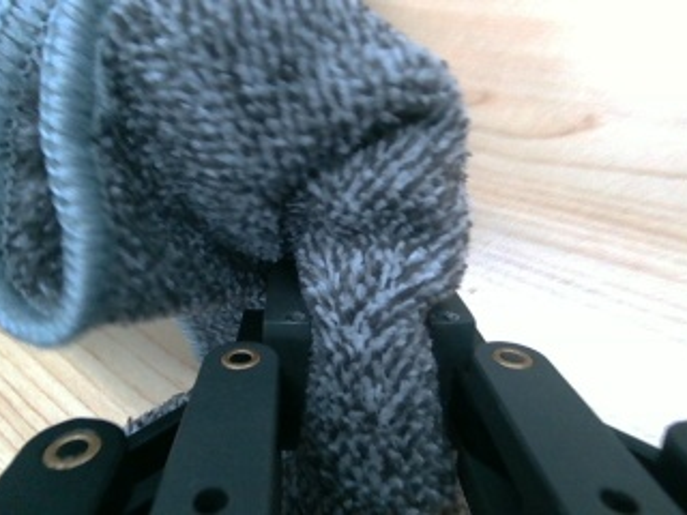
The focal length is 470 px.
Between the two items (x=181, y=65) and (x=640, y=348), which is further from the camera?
(x=640, y=348)

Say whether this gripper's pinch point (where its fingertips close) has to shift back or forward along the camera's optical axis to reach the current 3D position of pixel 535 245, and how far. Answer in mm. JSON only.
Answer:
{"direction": "forward", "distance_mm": 28}

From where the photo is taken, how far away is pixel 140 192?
0.258 ft

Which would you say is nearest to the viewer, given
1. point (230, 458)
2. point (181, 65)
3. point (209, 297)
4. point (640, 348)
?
point (230, 458)

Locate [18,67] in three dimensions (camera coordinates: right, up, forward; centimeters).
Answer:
(-5.5, 3.2, 7.4)

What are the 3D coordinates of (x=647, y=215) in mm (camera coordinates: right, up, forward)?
(86, 12, 138)

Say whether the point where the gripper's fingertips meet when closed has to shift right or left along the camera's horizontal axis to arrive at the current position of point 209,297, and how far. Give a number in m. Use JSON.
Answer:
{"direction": "left", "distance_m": 0.028}

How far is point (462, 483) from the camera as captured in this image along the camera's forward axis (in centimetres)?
7.3

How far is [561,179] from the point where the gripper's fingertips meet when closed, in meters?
0.080

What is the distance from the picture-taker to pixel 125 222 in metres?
0.078

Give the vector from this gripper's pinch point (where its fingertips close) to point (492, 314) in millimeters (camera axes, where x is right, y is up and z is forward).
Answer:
(42, -10, 23)

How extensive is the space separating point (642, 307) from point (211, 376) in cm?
11.7

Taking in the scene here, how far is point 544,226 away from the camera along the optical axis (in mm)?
143

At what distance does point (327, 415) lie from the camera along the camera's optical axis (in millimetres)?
73

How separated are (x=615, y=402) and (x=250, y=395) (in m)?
0.102

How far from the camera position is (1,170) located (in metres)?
0.076

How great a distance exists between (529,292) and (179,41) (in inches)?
4.36

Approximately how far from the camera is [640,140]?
147 millimetres

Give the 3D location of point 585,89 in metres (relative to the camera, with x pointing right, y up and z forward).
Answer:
(0.078, 0.055, 0.157)

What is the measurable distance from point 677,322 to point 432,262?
86 millimetres

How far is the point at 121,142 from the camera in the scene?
7.5cm

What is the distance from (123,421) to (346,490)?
0.341ft

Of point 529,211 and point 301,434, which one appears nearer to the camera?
point 301,434

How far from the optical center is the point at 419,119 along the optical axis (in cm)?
7.9

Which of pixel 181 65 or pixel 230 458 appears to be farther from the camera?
pixel 181 65

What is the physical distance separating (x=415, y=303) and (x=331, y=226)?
0.063 ft

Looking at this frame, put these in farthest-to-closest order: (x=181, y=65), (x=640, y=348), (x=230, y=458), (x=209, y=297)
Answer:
1. (x=640, y=348)
2. (x=209, y=297)
3. (x=181, y=65)
4. (x=230, y=458)
